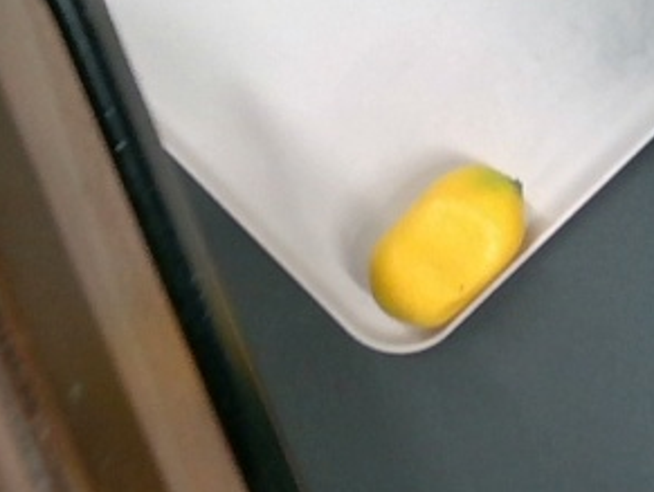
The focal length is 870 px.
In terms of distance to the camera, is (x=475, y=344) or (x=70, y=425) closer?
(x=70, y=425)

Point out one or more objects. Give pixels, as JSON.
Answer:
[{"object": "black wire handle", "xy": [198, 311]}]

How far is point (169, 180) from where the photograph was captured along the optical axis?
17.4cm

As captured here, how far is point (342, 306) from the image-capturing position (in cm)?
43.1

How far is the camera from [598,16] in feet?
1.28

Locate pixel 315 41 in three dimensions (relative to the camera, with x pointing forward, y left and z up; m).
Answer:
(0.417, 0.005, 0.098)

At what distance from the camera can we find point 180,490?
208 mm

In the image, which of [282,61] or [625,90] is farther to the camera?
[282,61]

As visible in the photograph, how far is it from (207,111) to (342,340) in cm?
13.2

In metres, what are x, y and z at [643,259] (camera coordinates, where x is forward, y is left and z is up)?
(0.403, -0.151, -0.006)

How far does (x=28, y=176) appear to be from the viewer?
0.20 m

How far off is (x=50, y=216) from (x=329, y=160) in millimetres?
233

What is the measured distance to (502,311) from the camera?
16.57 inches

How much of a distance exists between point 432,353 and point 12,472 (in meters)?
0.28

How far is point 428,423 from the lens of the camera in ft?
1.43

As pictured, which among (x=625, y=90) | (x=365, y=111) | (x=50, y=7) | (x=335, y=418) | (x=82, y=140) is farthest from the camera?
(x=335, y=418)

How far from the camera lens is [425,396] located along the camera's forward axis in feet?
1.43
